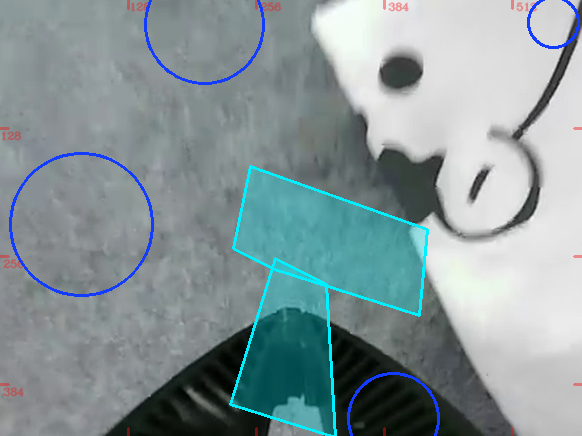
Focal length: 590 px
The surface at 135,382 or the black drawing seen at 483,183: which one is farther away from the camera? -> The surface at 135,382
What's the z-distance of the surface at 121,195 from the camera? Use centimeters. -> 17.2 centimetres
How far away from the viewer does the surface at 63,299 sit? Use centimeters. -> 17.7 centimetres
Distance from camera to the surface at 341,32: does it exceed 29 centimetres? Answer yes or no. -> No
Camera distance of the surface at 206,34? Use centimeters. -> 16.4 centimetres
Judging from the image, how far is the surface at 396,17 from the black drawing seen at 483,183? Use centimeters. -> 4.8 centimetres
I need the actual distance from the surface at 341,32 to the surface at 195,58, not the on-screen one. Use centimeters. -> 4.1 centimetres
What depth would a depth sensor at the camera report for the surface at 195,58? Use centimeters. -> 16.5 centimetres
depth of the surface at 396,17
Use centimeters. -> 14.7 centimetres
